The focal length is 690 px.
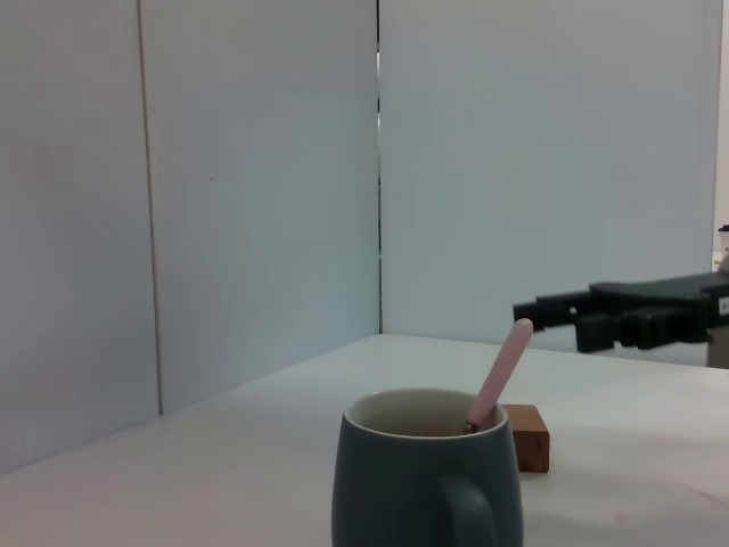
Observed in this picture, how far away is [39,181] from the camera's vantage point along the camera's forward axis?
0.51 meters

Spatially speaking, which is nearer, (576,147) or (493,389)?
(493,389)

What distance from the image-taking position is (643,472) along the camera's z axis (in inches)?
18.92

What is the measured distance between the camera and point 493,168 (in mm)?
848

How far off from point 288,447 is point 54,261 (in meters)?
0.23

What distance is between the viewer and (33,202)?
1.670 ft

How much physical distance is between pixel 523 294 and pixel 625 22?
32.4cm

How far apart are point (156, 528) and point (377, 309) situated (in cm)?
55.9

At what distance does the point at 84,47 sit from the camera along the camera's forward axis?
535 millimetres

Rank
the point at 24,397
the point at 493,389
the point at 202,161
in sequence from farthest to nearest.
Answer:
the point at 202,161 → the point at 24,397 → the point at 493,389

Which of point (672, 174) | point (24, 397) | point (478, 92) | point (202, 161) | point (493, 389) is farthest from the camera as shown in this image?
point (478, 92)

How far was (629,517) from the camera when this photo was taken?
1.366 feet

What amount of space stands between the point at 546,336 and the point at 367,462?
58.4 centimetres

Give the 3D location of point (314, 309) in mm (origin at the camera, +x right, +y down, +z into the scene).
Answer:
(-50, 39, 820)

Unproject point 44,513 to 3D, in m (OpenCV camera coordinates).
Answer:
(-0.196, 0.149, 0.441)

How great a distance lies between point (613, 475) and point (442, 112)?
52.5 centimetres

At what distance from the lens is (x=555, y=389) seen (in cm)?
68.3

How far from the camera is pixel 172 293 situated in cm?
62.8

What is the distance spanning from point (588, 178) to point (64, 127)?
554 millimetres

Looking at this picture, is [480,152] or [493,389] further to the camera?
[480,152]

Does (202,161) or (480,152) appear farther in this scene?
(480,152)

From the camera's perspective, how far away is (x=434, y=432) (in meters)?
0.36

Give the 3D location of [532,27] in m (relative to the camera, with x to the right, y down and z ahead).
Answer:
(0.202, -0.286, 0.805)
